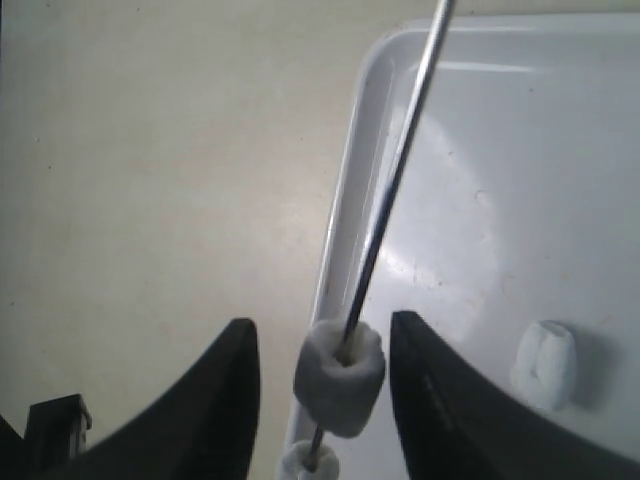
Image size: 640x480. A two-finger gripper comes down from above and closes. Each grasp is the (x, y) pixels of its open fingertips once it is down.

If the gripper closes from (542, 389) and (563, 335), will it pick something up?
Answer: No

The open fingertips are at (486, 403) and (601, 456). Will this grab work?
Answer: No

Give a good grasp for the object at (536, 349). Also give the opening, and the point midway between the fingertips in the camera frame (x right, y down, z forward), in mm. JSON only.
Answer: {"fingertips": [[495, 343], [615, 384]], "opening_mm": 43, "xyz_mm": [87, 54, 188]}

